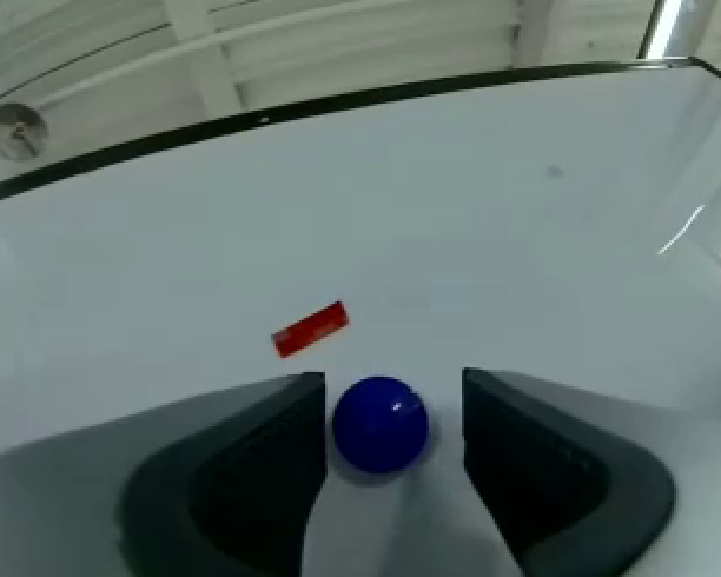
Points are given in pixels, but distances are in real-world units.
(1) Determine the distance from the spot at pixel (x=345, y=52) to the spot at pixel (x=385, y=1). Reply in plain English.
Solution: roughly 0.4 metres
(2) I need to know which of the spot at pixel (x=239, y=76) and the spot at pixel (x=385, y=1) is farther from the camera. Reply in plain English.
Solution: The spot at pixel (x=239, y=76), by depth.
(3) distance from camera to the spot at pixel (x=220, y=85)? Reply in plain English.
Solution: Maybe 1.1 metres.
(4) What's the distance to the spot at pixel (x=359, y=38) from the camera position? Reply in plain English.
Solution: Roughly 1.2 metres.
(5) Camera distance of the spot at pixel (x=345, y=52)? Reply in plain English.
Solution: Approximately 1.3 metres.
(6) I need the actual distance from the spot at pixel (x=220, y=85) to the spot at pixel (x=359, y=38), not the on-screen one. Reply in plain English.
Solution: Estimated: 0.6 metres.
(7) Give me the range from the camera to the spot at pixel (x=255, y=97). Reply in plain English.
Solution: 1.3 metres.
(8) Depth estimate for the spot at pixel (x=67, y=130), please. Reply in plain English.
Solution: It's 1.1 metres away.
